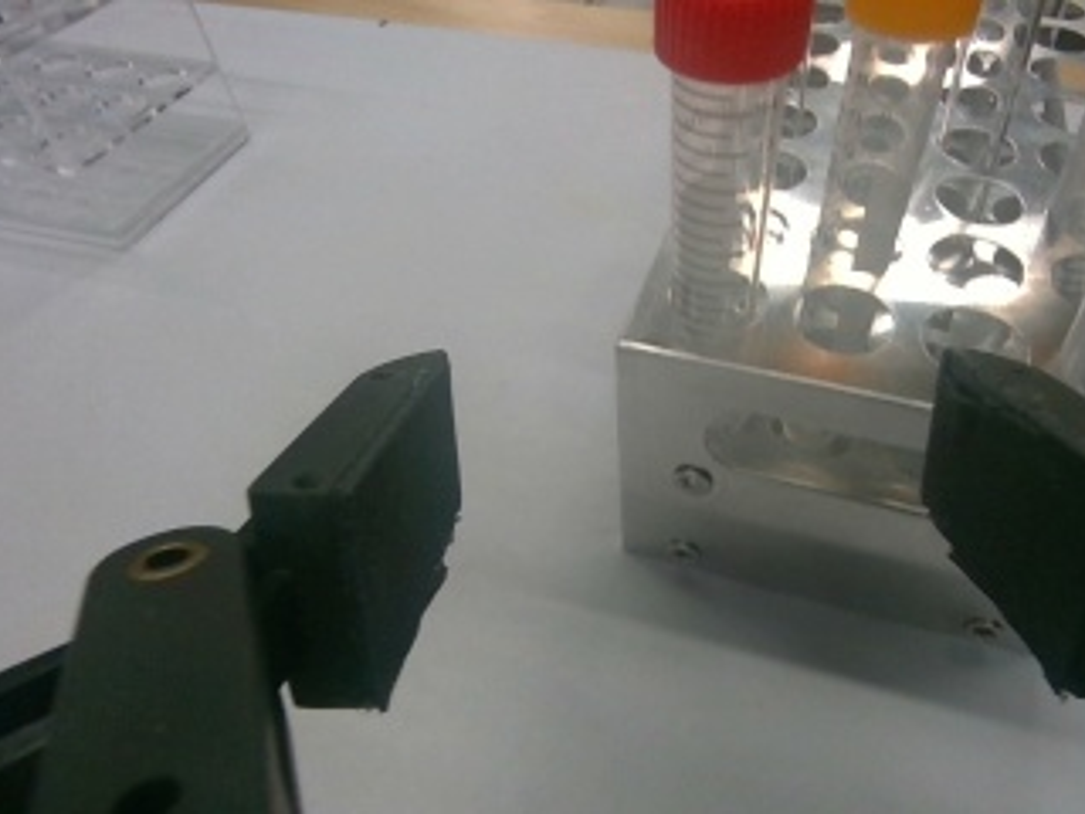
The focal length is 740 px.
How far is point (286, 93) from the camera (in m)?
0.345
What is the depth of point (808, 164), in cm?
17.3
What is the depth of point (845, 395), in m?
0.127
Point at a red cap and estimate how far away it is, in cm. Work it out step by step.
Pixel: (727, 42)
Edges: (656, 42), (805, 42)
Size in the image = 805 - 656 = 149 px
True size ≈ 2.2 cm
Depth = focal length * true size / size in the image = 740 * 2.2 / 149 = 10.9 cm
